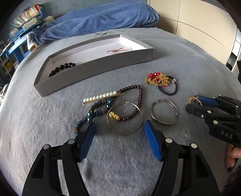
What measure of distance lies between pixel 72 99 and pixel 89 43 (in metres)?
0.244

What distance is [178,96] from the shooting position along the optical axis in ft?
0.488

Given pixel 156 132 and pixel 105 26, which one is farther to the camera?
pixel 105 26

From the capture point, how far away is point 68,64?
0.686 ft

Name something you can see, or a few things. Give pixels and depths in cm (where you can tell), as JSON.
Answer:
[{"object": "blue blanket", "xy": [97, 19]}, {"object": "blue bead bracelet", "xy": [93, 111]}, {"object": "shallow grey box", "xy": [96, 66], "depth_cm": 17.0}, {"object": "dark red bead bracelet", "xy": [140, 96]}, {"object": "pearl hair pin", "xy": [101, 96], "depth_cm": 14.5}, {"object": "black bead bracelet", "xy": [62, 68]}]

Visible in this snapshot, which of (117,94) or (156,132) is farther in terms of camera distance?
(117,94)

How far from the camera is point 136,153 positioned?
0.311ft

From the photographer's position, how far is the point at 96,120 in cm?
12.4

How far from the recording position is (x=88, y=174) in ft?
0.255

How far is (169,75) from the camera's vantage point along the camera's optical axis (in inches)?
7.41

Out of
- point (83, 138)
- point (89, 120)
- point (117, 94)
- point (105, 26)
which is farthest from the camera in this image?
point (105, 26)

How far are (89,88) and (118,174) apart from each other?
0.478ft

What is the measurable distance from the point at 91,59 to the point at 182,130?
0.266 m

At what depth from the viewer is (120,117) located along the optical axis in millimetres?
124

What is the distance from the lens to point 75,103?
14.3 cm

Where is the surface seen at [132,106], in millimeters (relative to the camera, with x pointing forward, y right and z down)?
(139, 17, 10)

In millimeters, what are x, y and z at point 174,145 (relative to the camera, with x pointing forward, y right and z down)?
(62, 45, 39)

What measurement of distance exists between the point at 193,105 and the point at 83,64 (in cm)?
20.6
